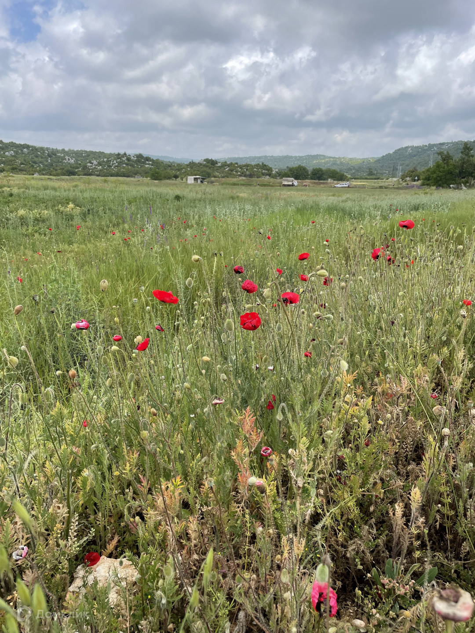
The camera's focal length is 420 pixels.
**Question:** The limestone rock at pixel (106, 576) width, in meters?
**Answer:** 0.26

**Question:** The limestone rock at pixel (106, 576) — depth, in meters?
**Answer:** 1.68

